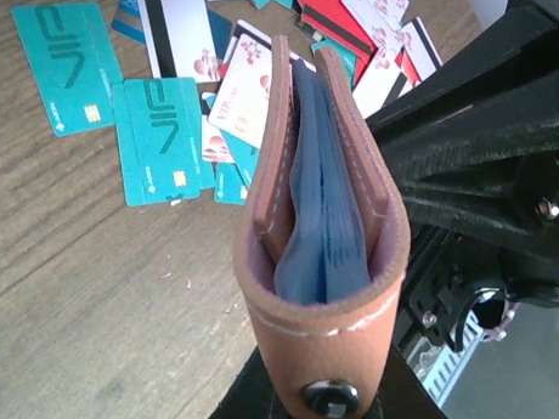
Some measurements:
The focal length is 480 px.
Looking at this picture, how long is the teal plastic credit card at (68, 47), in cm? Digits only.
8.5

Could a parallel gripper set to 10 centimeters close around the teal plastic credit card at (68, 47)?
Yes

